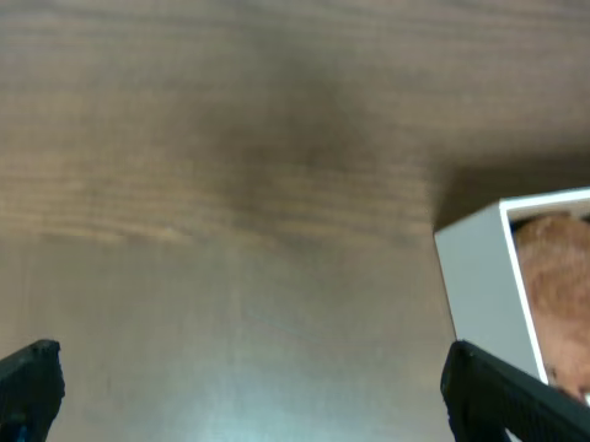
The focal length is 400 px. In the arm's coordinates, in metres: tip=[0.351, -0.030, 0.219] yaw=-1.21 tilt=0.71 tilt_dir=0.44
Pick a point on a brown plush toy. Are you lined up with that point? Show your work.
Brown plush toy: pixel (578, 268)
Going straight down, the gripper lands at: (262, 335)
Gap right in the image ~ 0.187 m
Gap up in the image ~ 0.042 m
Image right, in the arm's axes = (cos(yaw), sin(yaw)) = (cos(-1.21), sin(-1.21)) = (0.353, -0.936)
Image up, in the arm's axes = (-sin(yaw), cos(yaw)) = (0.936, 0.353)
Move = gap right * image right + gap up * image up = 0.187 * (0.353, -0.936) + 0.042 * (0.936, 0.353) = (0.105, -0.160) m
Target = tip + move = (0.351, -0.030) + (0.105, -0.160) = (0.456, -0.190) m
Length of the move = sqrt(0.105**2 + (-0.160)**2) = 0.191 m
Lined up (within 0.02 m)? 0.191 >= 0.02, so no
